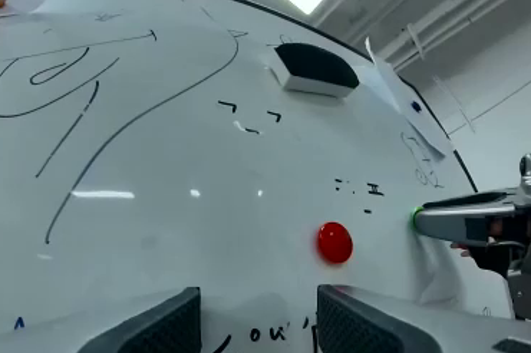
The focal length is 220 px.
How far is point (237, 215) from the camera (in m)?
0.14
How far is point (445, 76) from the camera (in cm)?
154.3
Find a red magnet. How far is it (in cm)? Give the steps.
Pixel: (333, 241)
Edges: (333, 221), (333, 264)
Apparent size = 264 − 221 = 43 px
Actual size ≈ 3.0 cm
Distance from the camera = focal length × actual size ÷ apparent size = 220 × 3.0 ÷ 43 = 15.3 cm
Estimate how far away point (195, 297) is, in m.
0.08
